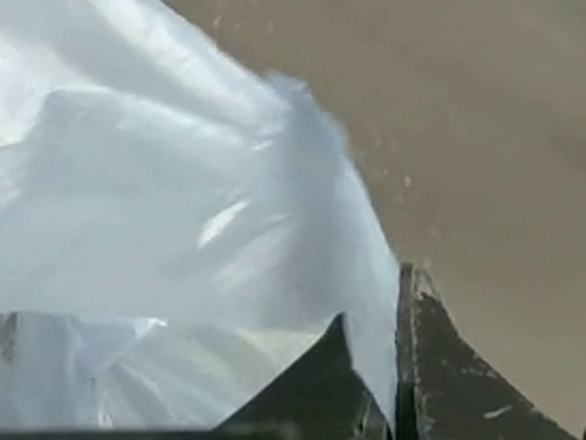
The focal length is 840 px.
Determine the distance from pixel (582, 389) to pixel (378, 378). (in m) Reply in plain English.
=> Estimated: 0.364 m.
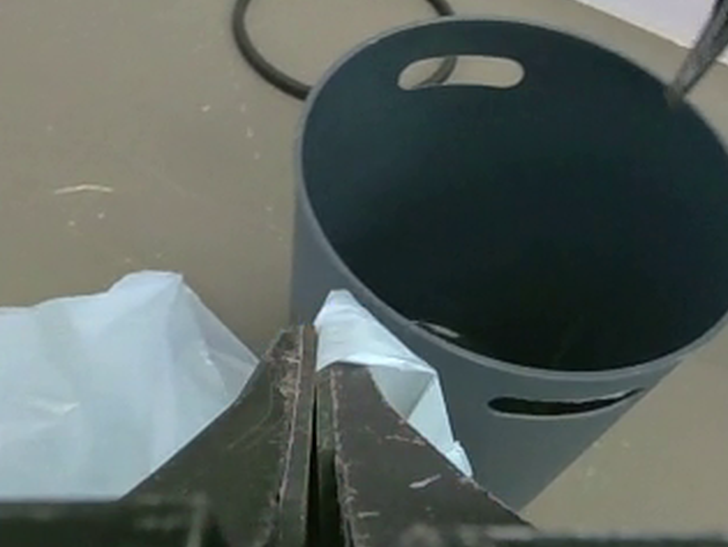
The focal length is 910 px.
Determine the distance from pixel (61, 515) to pixel (629, 291). (in m) Reply in plain English.
=> Estimated: 0.454 m.
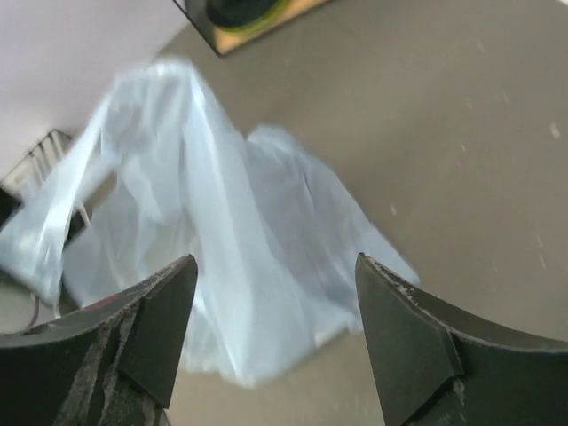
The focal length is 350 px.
Determine the distance from pixel (218, 129) to pixel (280, 391). (in m) Reply in plain English.
=> Estimated: 0.334 m.
